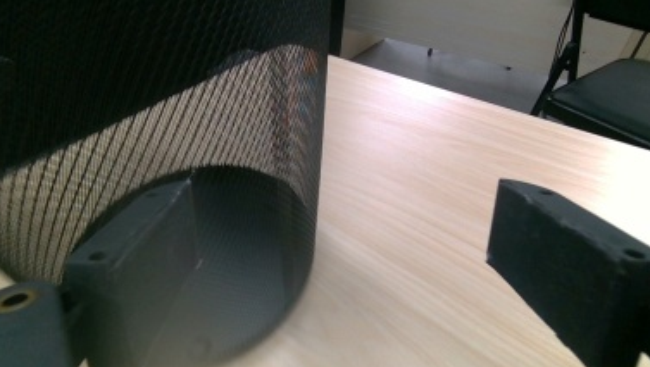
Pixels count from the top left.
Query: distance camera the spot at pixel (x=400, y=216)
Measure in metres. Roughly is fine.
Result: 0.33
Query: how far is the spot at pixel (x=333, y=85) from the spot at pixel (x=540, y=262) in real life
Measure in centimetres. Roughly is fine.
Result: 46
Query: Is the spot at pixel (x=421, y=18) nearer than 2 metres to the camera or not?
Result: yes
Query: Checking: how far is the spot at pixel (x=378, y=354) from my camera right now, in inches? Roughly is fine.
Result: 10
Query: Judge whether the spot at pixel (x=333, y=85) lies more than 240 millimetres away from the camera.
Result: yes
